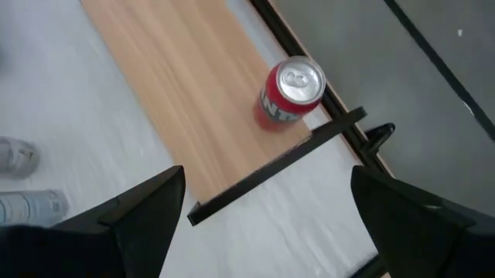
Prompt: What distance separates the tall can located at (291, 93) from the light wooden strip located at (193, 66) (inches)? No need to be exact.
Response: Looks like 7 in.

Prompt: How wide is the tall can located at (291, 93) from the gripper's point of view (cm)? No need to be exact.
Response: roughly 6 cm

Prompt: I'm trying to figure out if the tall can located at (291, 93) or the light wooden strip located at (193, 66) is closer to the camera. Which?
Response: That would be the tall can.

